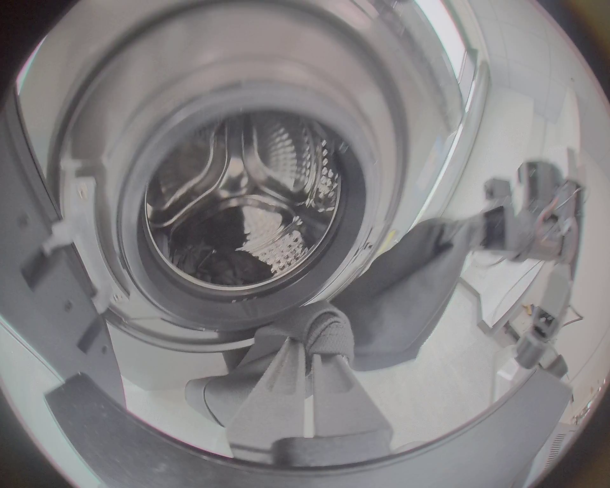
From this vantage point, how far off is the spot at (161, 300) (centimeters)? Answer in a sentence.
The spot at (161, 300) sits 14.3 cm from the camera.
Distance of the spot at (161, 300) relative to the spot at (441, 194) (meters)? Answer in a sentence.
The straight-line distance between the spot at (441, 194) and the spot at (161, 300) is 2.382 m.
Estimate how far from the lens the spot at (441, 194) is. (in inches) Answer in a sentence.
From where the picture was taken, the spot at (441, 194) is about 61.9 in away.
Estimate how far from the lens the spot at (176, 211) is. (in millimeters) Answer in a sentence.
Seen from the camera, the spot at (176, 211) lies at a depth of 339 mm.
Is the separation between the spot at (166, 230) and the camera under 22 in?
Yes.
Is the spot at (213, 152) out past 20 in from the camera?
No.
